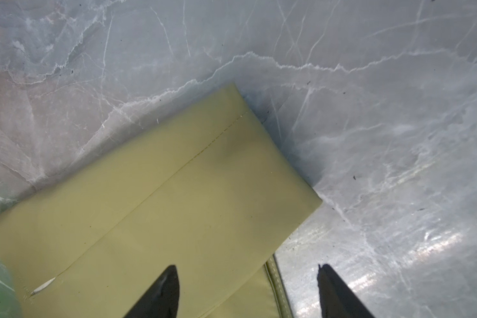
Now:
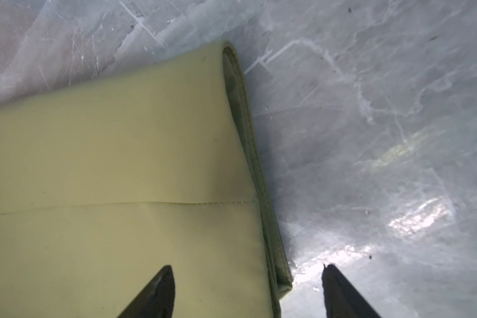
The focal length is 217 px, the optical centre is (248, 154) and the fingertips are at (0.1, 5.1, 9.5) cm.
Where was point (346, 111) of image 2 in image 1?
[355, 252]
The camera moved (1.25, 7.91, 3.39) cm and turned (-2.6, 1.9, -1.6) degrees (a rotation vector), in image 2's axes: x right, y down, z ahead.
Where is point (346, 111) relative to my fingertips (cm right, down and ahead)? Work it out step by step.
Match in image 1: (355, 252)
Lens distortion: small, but non-square pixels can throw off triangulation
Estimated depth ≈ 11.8 cm
Right of the camera = (x - centre x) × depth / focal length = (346 - 248) × 11.8 / 217 = 5.3 cm
Down from the camera = (y - centre y) × depth / focal length = (111 - 154) × 11.8 / 217 = -2.3 cm
From the fingertips = (right, down, depth) - fingertips = (5.3, -2.3, 11.8) - (0.1, 5.1, 9.5) = (5.2, -7.4, 2.3) cm
Would closing now pinch that exact spot? no
